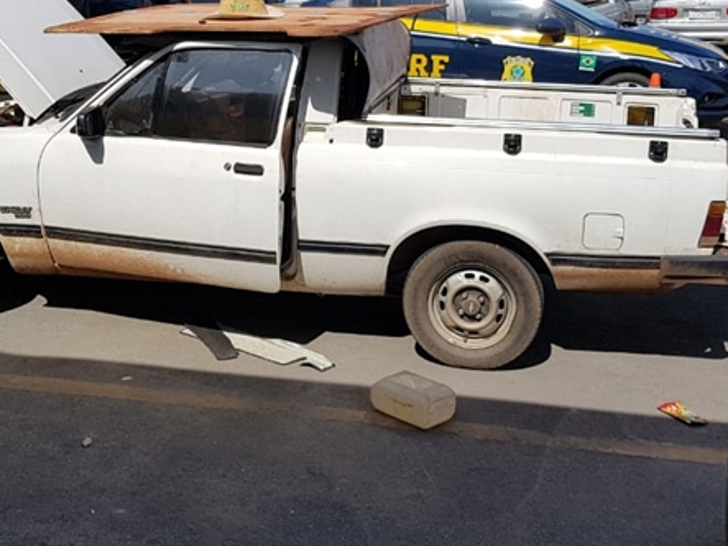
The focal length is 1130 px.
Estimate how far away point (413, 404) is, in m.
4.879
